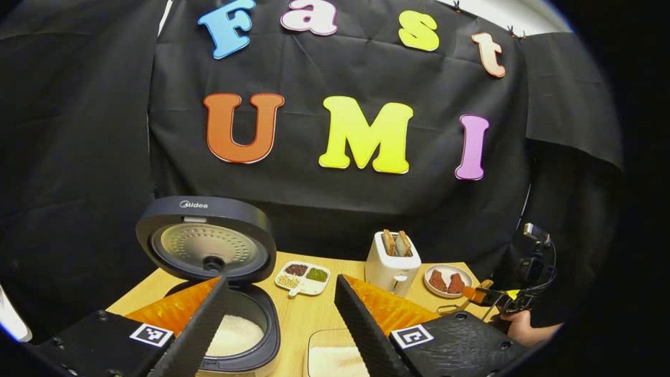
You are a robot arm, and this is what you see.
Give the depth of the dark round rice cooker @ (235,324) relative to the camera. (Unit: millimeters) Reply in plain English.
The dark round rice cooker @ (235,324) lies at roughly 373 mm from the camera.
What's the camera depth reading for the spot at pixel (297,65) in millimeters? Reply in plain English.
Looking through the camera, the spot at pixel (297,65) is about 756 mm away.
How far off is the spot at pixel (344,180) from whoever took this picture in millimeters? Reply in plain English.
In this image, the depth of the spot at pixel (344,180) is roughly 867 mm.
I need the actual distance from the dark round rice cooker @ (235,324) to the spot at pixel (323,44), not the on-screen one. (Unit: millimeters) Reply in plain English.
The distance from the dark round rice cooker @ (235,324) to the spot at pixel (323,44) is 1039 mm.
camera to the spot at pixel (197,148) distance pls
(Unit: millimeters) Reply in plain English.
The z-distance from the camera to the spot at pixel (197,148) is 785 mm.
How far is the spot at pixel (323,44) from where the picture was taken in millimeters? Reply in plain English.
Along the camera's viewing axis, the spot at pixel (323,44) is 731 mm out.
